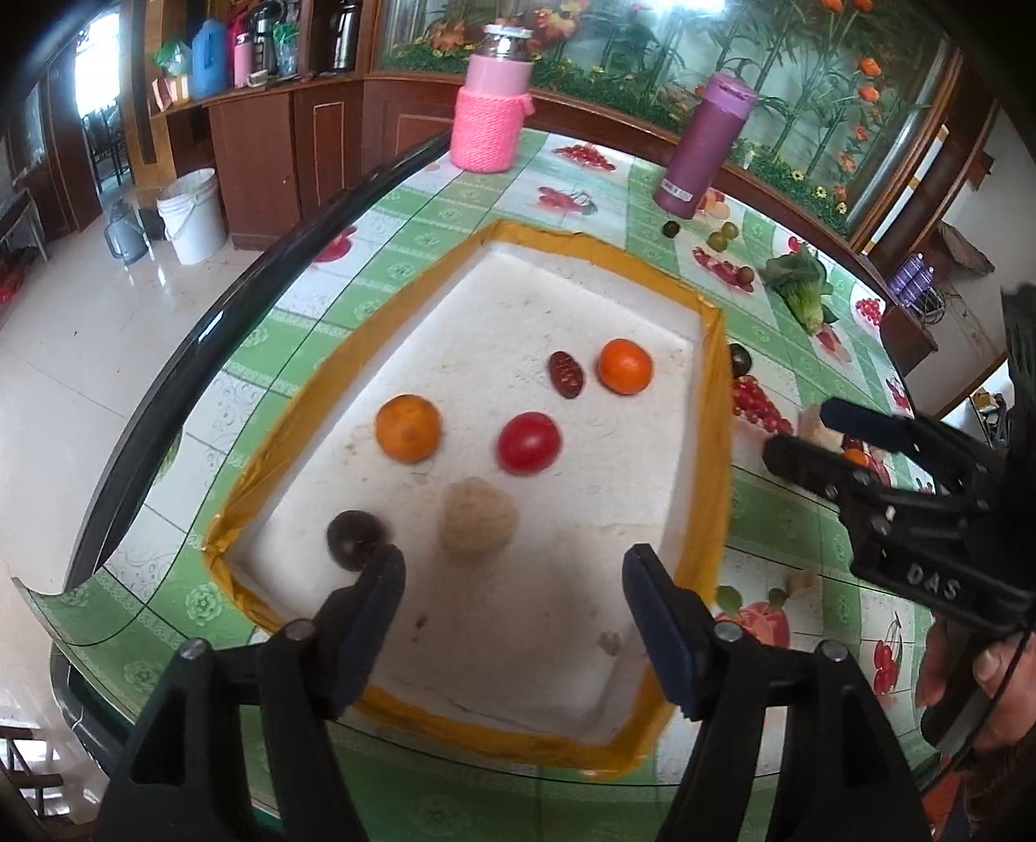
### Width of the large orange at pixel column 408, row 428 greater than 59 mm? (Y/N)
N

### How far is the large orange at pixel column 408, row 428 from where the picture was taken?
173 mm

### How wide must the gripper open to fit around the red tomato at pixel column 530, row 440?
31 mm

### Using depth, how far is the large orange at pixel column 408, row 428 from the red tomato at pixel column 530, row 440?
57 mm

